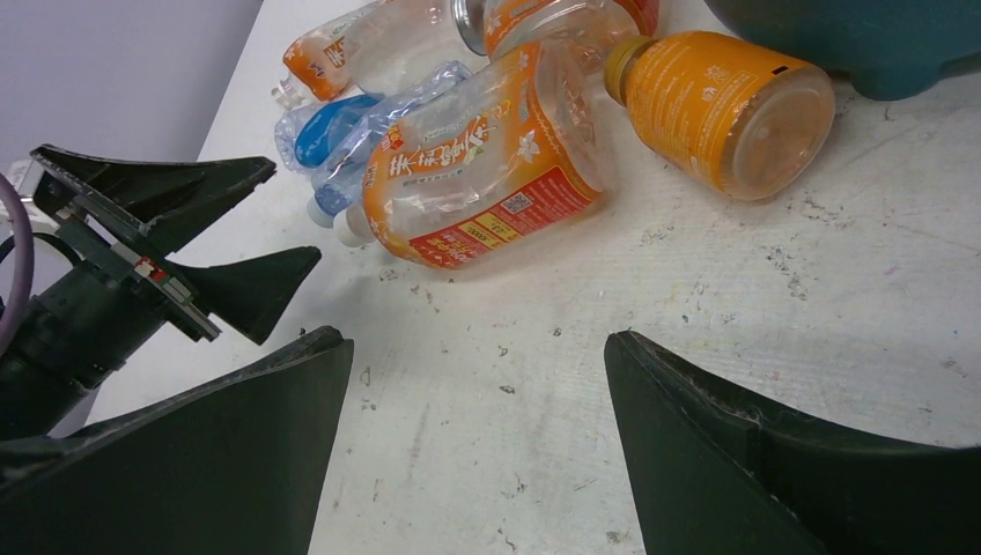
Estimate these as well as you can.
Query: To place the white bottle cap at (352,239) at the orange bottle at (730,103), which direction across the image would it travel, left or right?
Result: Right
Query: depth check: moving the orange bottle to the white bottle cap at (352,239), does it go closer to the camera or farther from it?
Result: Farther
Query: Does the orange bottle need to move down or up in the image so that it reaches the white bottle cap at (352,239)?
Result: Down
